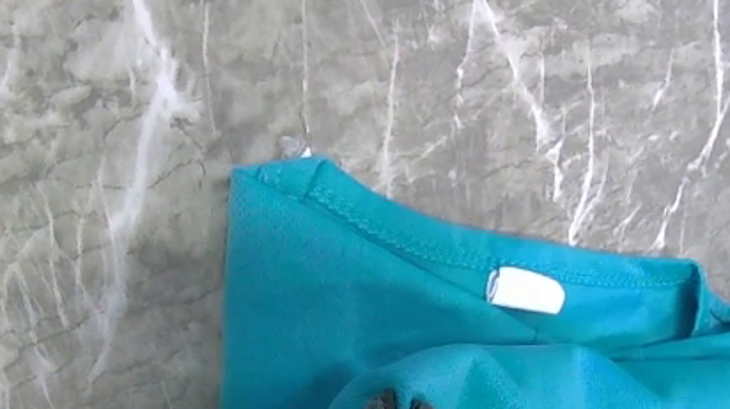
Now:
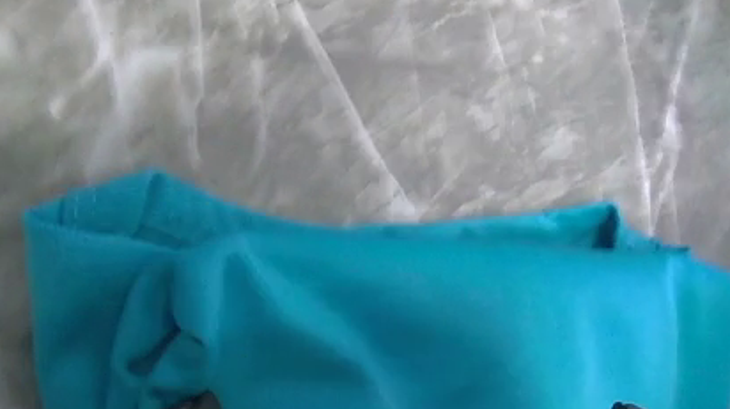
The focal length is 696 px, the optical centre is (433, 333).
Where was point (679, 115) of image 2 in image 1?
out of view
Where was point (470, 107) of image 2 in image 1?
out of view
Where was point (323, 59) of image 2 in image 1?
out of view
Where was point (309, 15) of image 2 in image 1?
out of view
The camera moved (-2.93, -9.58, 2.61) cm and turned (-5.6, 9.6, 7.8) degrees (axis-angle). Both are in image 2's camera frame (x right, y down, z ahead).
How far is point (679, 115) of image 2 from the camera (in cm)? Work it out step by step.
Same point in image 1: out of view, so can't triangulate
Estimated depth ~ 29.5 cm
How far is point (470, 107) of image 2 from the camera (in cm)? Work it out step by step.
Same point in image 1: out of view, so can't triangulate
Estimated depth ~ 21.3 cm
